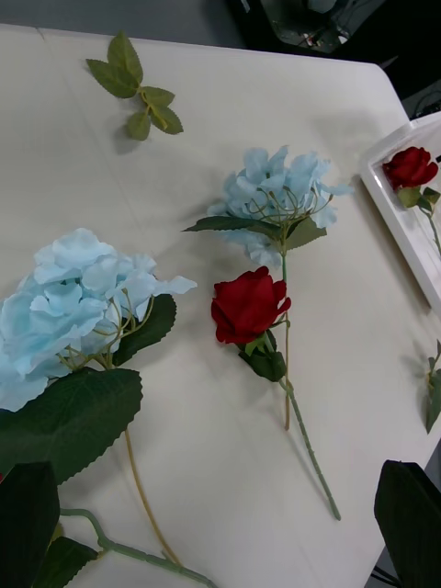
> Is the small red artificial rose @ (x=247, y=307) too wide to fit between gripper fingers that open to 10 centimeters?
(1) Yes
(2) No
2
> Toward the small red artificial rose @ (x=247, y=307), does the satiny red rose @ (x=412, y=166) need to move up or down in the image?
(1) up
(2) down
2
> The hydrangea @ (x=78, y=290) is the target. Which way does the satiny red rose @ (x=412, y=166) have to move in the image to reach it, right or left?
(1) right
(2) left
2
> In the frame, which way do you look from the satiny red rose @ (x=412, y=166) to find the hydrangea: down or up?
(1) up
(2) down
2
